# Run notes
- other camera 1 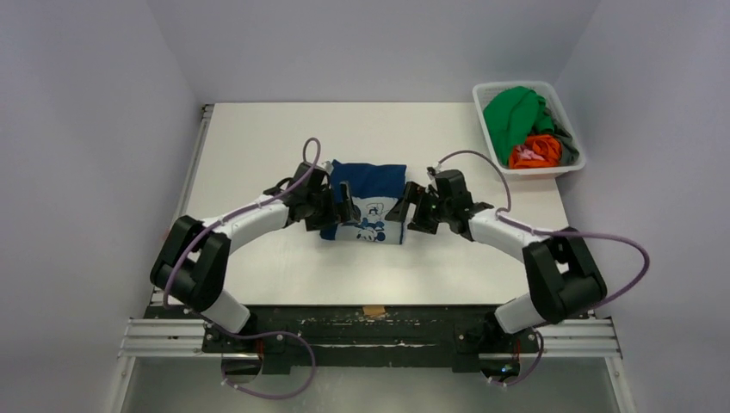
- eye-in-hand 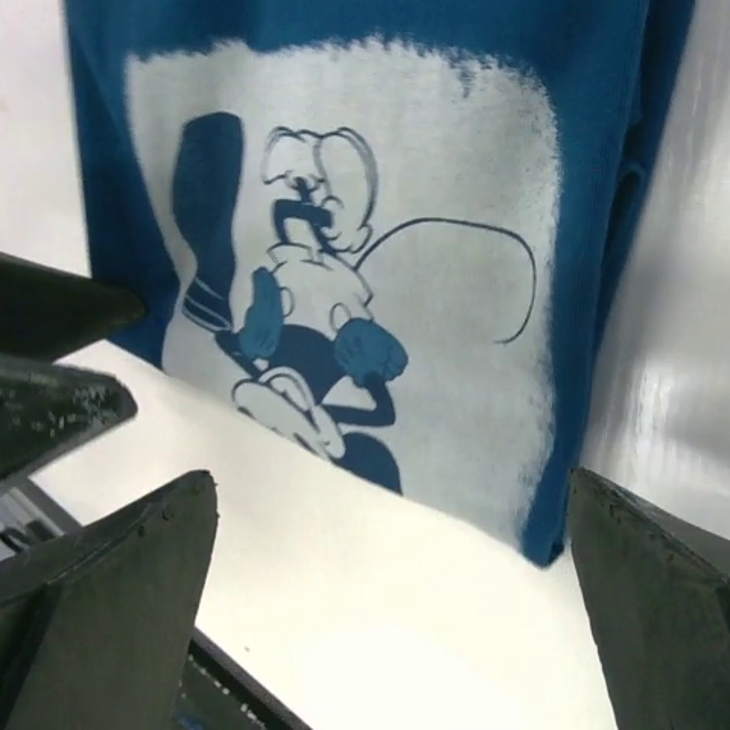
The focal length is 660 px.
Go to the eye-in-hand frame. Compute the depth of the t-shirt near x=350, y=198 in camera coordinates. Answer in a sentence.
The camera is 0.190m from the t-shirt near x=350, y=198.
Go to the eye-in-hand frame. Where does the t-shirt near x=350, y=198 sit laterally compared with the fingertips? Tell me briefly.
Maybe 0.011m to the left.
